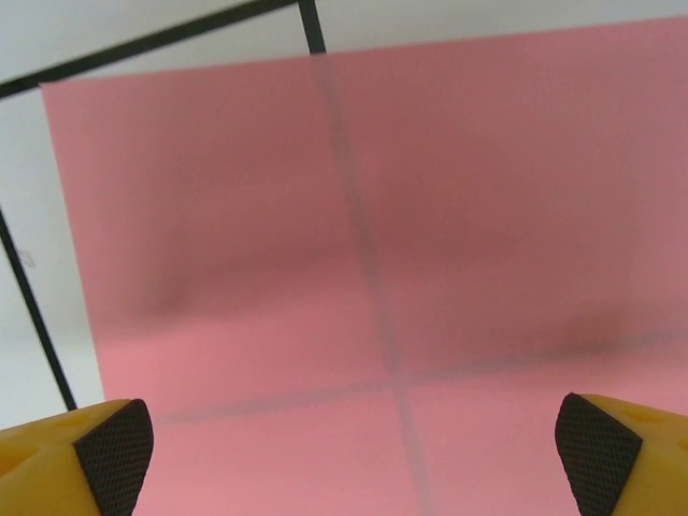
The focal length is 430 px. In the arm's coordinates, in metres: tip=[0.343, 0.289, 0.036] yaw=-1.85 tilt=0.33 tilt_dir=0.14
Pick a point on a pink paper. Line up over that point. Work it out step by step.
Pink paper: pixel (359, 262)
Going straight down, the gripper lands at: (364, 373)
Error right in the image ≈ -0.001 m
Error up in the image ≈ 0.031 m
Image right, in the arm's axes = (cos(yaw), sin(yaw)) = (cos(-1.85), sin(-1.85)) = (-0.276, -0.961)
Image up, in the arm's axes = (-sin(yaw), cos(yaw)) = (0.961, -0.276)
Move = error right × image right + error up × image up = -0.001 × (-0.276, -0.961) + 0.031 × (0.961, -0.276) = (0.030, -0.008) m
Target = tip + move = (0.343, 0.289) + (0.030, -0.008) = (0.373, 0.281) m
Length of the move = √(0.030² + (-0.008)²) = 0.031 m
Lined up already (within 0.02 m)? 0.031 ≥ 0.02, so no
